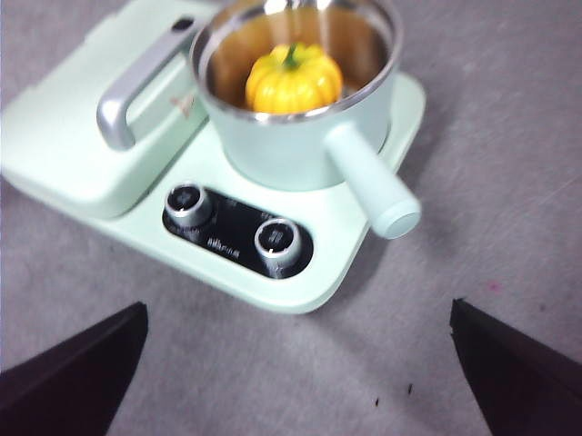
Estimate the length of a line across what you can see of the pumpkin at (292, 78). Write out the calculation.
Real size ≈ 8.1 cm
Edge pixels: (246, 81), (342, 75)
Size in the image = √((342 - 246)² + (81 - 75)²) = 96 px
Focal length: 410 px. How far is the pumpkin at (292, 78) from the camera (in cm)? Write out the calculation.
Depth = focal length · real size / size in the image = 410 · 8.1 / 96 = 34.6 cm
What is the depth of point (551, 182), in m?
0.379
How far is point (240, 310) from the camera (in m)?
0.350
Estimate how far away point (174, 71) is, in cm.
36.3
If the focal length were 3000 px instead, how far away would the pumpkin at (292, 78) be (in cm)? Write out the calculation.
Depth = focal length · real size / size in the image = 3000 · 8.1 / 96 = 253.1 cm
